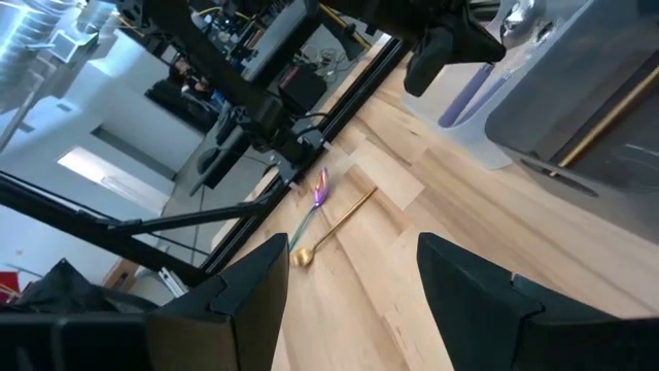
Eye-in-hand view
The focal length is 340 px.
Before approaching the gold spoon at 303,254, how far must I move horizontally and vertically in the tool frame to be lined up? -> 4.7cm to the left and 22.2cm down
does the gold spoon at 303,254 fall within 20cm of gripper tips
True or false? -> False
